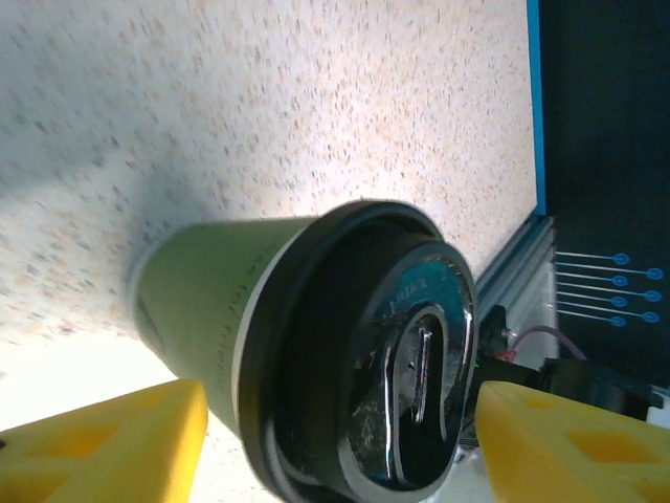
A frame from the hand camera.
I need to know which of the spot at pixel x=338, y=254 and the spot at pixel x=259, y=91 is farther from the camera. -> spot at pixel x=259, y=91
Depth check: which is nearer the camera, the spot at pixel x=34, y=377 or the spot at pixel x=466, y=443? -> spot at pixel x=34, y=377
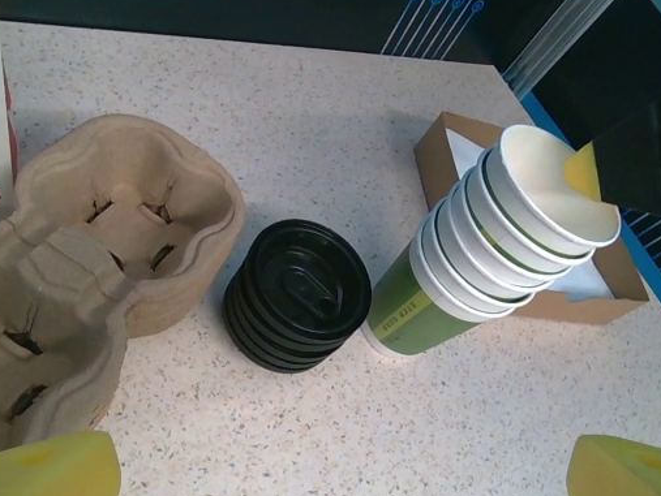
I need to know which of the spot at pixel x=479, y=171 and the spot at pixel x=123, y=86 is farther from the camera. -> spot at pixel x=123, y=86
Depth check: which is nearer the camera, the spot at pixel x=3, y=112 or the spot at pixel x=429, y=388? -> spot at pixel x=3, y=112
